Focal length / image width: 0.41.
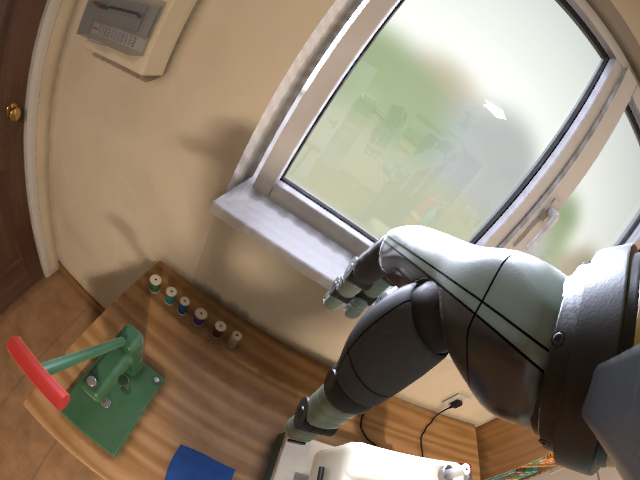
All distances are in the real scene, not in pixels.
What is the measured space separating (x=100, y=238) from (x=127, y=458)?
807 mm

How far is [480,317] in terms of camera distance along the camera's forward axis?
0.061 metres

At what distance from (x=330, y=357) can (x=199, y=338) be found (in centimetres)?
40.5

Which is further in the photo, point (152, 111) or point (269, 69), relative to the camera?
point (152, 111)

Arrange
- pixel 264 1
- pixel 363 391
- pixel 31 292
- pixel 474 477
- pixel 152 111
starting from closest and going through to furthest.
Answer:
pixel 363 391 < pixel 264 1 < pixel 152 111 < pixel 474 477 < pixel 31 292

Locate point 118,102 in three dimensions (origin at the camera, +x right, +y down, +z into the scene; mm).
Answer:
(-561, -383, 505)

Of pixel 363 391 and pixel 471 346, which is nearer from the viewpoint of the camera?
pixel 471 346

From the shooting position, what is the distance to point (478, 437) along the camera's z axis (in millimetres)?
851

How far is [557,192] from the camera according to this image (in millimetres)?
458

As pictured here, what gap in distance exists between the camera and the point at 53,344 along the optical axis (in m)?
0.754

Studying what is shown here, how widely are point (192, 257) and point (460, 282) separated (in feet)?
2.444

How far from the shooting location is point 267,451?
488 mm

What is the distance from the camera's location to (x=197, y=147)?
533 mm

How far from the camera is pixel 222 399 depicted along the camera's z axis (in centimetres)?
53.9

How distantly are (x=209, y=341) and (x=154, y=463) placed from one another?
370 millimetres

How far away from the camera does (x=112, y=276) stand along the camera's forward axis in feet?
2.847

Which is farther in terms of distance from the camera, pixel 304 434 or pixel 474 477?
pixel 474 477

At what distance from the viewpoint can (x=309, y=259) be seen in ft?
1.855

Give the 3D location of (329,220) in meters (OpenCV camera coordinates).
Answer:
(0.024, -0.049, 0.650)

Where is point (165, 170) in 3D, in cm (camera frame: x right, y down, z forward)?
(-39.8, -17.9, 57.7)

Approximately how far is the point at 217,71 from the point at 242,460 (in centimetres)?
86.9

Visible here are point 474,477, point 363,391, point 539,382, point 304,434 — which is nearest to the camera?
point 539,382

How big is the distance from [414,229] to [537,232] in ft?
2.126
